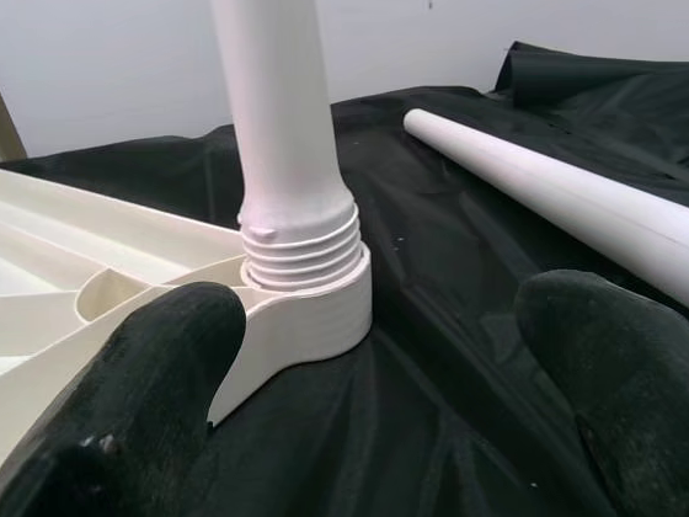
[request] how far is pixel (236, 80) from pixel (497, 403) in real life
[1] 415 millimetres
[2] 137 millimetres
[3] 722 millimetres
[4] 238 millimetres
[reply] 2
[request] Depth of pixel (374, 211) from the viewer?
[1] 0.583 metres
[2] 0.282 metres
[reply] 2
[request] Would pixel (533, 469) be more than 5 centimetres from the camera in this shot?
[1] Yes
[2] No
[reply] 1
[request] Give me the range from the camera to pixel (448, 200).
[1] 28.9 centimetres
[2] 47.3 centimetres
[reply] 1
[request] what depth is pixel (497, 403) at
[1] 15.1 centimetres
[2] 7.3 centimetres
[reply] 1
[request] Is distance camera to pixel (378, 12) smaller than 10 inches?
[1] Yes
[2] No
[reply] 2
